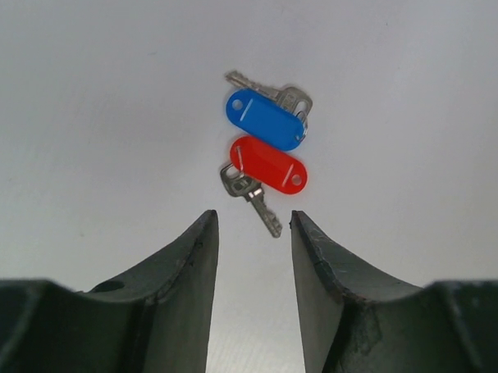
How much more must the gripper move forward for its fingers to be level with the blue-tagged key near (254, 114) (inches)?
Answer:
3.0 in
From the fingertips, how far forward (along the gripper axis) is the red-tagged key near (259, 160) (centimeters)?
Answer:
5.7 cm
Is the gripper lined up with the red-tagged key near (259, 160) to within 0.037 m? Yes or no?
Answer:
Yes
